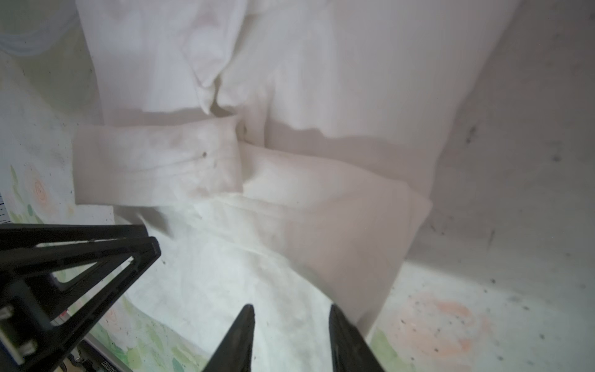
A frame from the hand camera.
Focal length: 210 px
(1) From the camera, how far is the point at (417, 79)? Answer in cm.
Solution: 8.6 centimeters
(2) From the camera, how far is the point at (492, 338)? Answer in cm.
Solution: 10.1 centimeters
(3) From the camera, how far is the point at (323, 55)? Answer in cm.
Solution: 9.4 centimeters
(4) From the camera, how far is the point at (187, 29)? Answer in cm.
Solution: 11.0 centimeters
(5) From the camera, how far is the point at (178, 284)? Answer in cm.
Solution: 17.5 centimeters
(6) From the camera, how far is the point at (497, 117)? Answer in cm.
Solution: 8.0 centimeters
